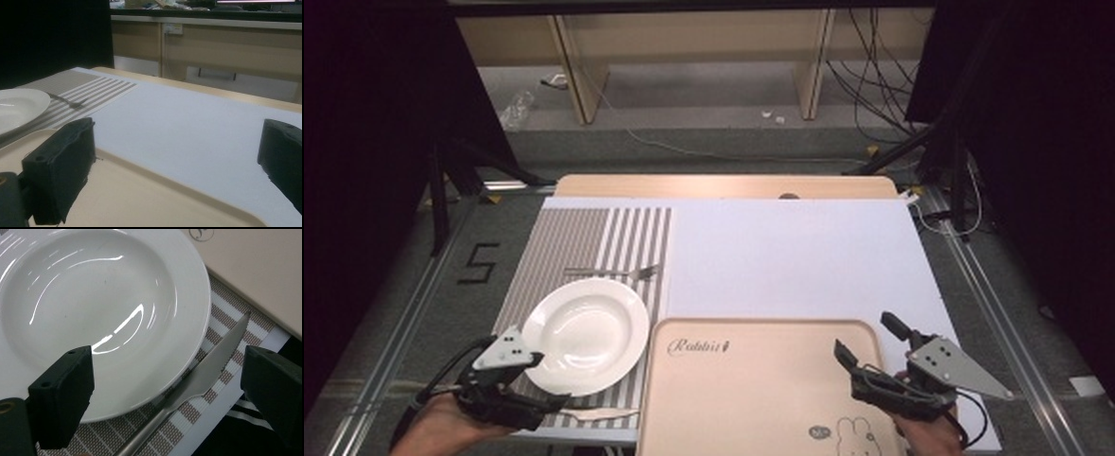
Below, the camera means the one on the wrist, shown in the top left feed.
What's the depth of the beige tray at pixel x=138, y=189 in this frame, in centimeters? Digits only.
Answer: 25.7
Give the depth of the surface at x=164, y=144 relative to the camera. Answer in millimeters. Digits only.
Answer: 342
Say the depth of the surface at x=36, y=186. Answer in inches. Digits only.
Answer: 2.5
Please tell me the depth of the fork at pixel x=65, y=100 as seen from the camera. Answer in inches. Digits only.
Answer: 19.4
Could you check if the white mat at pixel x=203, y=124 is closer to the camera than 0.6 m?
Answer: Yes
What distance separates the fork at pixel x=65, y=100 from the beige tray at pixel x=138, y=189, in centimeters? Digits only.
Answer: 32.6
